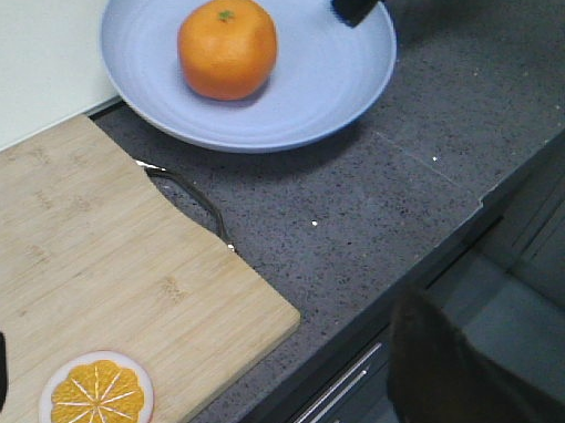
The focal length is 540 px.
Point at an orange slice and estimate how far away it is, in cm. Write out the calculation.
Location: (95, 405)
Edge pixels: (39, 406), (152, 406)
Apparent size = 152 − 39 = 113 px
Physical size ≈ 5.8 cm
Depth = focal length × physical size ÷ apparent size = 540 × 5.8 ÷ 113 = 27.7 cm
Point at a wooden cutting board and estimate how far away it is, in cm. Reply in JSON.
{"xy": [53, 230], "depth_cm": 35.5}
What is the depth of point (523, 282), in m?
1.289
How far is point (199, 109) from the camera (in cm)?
42.9
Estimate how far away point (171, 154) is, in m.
0.424
